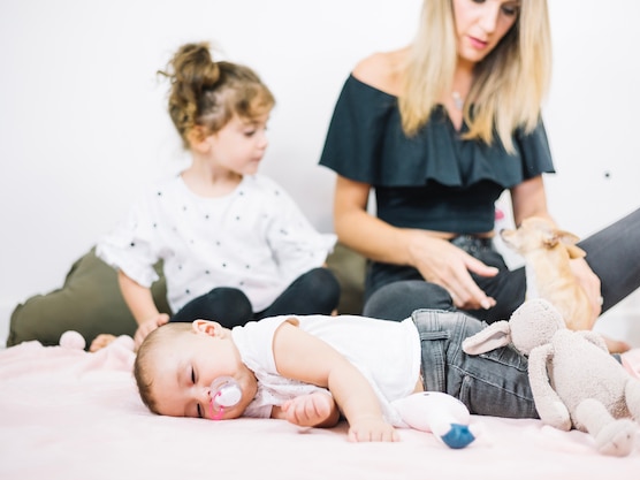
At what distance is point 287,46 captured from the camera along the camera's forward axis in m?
2.17

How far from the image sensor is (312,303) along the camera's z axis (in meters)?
1.66

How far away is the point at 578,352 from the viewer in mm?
1046

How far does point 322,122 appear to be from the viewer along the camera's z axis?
2.19 metres

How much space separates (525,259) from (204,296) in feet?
2.09

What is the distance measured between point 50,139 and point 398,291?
1.26 meters

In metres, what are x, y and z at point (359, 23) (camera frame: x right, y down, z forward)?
(0.11, -0.60, 2.16)

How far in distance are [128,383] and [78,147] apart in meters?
1.02

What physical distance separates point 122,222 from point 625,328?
1.45 meters

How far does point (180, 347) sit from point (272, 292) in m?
0.65

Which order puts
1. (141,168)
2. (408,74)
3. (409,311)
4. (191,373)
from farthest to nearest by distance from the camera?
(141,168)
(408,74)
(409,311)
(191,373)

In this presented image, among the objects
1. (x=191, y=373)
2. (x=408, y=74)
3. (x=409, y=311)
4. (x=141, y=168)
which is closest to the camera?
(x=191, y=373)

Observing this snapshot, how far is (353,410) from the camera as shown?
3.30 ft

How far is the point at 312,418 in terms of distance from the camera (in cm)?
103

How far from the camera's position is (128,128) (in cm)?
220

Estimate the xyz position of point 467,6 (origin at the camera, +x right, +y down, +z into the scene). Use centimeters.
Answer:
(31, -49, 164)

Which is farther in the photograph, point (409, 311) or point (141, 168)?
point (141, 168)

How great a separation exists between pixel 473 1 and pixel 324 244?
0.63 metres

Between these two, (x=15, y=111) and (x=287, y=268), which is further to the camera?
(x=15, y=111)

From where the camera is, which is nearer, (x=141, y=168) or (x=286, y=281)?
(x=286, y=281)

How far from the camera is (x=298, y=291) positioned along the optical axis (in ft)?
5.48

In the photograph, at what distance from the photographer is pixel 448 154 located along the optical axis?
5.49 ft

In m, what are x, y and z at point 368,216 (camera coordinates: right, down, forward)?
(0.11, -0.05, 1.72)
